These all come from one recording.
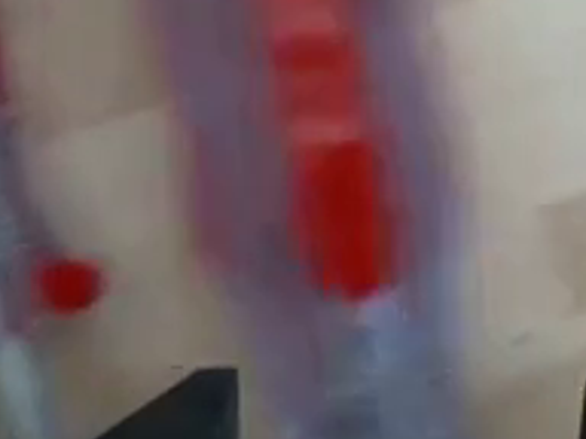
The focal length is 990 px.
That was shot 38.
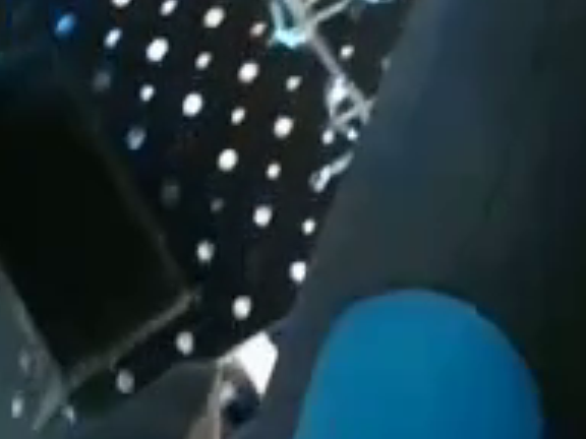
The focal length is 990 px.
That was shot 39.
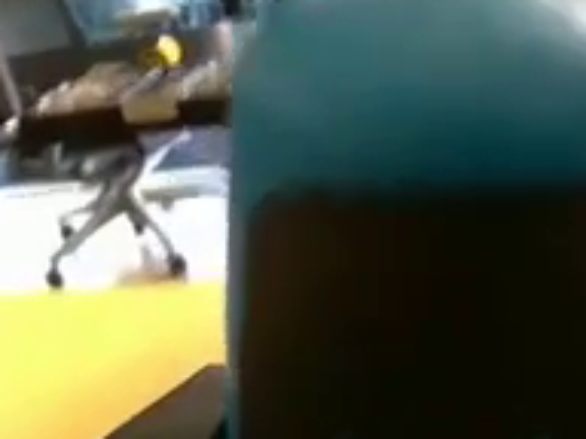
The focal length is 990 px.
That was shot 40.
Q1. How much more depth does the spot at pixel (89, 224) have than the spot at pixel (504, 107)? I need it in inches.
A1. 128.1 in.

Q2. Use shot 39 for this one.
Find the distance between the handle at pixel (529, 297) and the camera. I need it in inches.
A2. 2.6 in.

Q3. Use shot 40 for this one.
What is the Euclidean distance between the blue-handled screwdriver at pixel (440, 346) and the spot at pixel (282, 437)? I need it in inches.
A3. 0.6 in.

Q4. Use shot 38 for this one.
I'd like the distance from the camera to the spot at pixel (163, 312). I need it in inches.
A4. 5.0 in.

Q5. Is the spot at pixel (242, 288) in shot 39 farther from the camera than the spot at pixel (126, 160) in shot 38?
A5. Yes.

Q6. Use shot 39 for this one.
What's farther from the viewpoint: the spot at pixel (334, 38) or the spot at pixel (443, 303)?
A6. The spot at pixel (334, 38).

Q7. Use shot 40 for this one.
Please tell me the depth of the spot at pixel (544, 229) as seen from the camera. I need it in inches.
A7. 2.9 in.

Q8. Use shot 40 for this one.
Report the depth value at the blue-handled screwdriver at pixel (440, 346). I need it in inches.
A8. 3.0 in.

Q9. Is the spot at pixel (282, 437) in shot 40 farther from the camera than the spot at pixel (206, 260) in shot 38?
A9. No.

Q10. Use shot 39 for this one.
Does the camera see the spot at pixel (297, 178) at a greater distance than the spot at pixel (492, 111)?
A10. Yes.

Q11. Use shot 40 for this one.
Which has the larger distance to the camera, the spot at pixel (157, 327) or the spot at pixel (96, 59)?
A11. The spot at pixel (96, 59).

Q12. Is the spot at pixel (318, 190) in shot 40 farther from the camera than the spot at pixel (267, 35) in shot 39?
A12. No.

